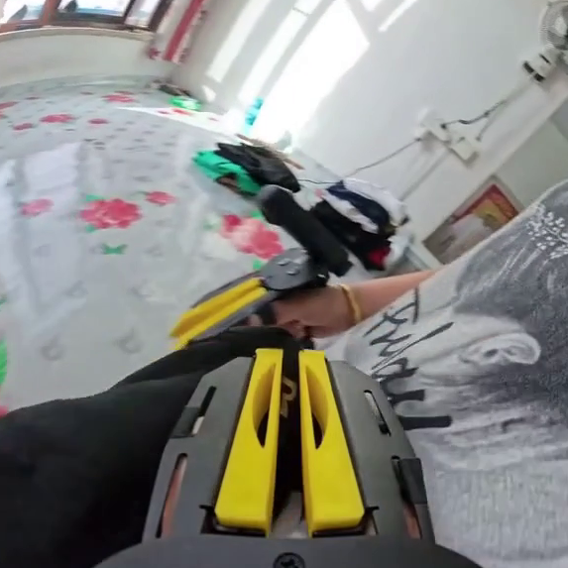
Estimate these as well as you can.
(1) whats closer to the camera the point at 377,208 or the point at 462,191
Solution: point at 377,208
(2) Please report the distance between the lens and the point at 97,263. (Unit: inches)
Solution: 18.9
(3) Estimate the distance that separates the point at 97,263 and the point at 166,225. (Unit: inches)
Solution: 8.6
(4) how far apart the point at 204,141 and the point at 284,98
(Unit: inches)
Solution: 27.2
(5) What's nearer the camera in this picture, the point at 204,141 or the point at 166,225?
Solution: point at 166,225
